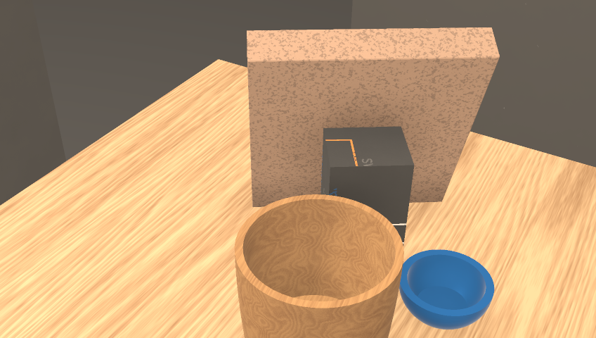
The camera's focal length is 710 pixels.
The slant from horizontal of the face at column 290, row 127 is 69°.
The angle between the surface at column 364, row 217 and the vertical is 1°.
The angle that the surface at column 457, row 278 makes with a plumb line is 29°.
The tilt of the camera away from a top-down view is 55°.
